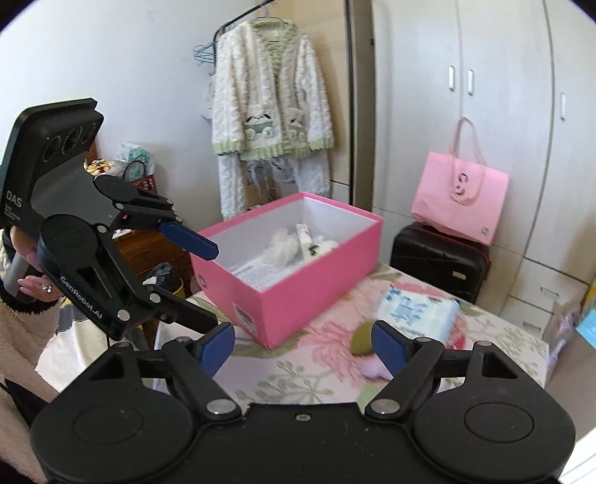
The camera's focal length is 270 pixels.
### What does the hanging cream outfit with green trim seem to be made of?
Soft, fluffy fleece

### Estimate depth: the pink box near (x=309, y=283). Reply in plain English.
It's 0.38 m away.

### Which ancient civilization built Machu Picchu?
The Inca

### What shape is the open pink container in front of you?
Rectangular box

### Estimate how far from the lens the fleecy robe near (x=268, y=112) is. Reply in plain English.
Roughly 1.01 m.

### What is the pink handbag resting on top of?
Suitcase

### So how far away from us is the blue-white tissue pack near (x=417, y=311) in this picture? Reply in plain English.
It's 0.36 m away.

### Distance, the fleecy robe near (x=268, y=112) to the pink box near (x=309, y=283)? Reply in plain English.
Straight line: 0.91 m.

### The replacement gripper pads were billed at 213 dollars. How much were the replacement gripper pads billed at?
213 dollars

